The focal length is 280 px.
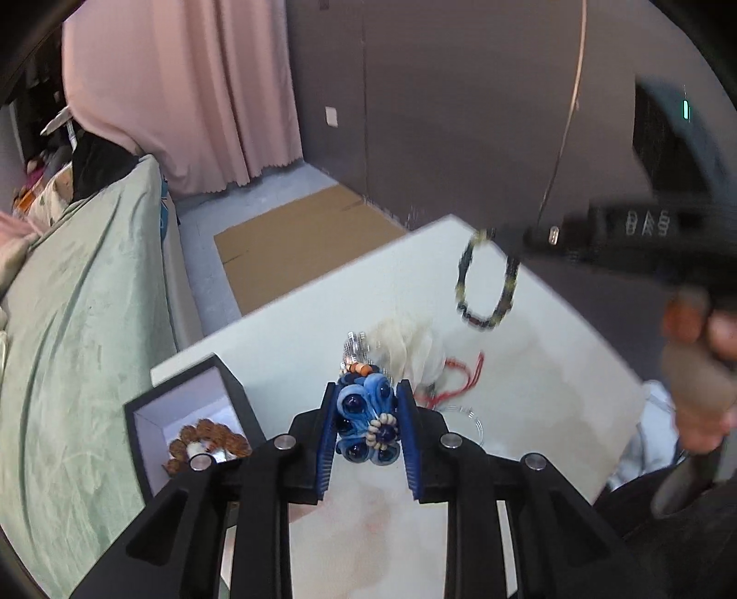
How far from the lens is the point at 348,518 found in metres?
0.17

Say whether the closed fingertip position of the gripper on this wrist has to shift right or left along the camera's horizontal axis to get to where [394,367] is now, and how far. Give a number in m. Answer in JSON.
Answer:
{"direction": "right", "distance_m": 0.022}

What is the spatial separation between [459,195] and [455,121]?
0.23 meters

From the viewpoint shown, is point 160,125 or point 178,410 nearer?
point 178,410

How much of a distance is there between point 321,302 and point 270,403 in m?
0.12

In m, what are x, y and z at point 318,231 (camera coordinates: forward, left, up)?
(1.112, 0.206, 0.343)

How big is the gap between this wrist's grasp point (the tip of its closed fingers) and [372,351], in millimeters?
129

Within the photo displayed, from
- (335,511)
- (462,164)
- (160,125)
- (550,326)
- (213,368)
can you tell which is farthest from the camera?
(160,125)

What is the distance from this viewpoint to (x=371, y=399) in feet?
0.35

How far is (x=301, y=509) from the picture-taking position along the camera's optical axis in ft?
0.58

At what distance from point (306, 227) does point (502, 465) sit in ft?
3.88

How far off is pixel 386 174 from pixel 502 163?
0.53m

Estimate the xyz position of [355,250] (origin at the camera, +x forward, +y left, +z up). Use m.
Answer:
(1.029, 0.049, 0.239)

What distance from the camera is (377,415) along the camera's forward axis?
0.342 ft

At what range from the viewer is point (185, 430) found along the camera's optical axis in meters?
0.20

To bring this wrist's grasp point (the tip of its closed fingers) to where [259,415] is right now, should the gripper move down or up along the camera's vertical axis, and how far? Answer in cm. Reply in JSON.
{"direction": "down", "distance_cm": 5.3}

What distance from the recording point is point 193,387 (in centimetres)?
19.9

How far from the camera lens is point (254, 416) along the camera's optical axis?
0.22 m

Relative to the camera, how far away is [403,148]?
2.798ft

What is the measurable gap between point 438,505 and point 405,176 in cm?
99.7

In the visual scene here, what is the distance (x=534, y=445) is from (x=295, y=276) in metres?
0.90

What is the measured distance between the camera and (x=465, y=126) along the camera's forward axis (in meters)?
0.61

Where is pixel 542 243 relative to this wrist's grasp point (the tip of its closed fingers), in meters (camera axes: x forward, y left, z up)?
(0.001, -0.096, 0.075)

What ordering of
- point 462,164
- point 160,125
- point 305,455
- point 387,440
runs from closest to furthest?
1. point 305,455
2. point 387,440
3. point 462,164
4. point 160,125

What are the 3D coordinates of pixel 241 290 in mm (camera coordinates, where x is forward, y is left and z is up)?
(934, 450, 88)

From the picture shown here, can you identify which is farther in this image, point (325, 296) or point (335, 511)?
point (325, 296)

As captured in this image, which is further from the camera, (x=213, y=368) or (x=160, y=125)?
(x=160, y=125)
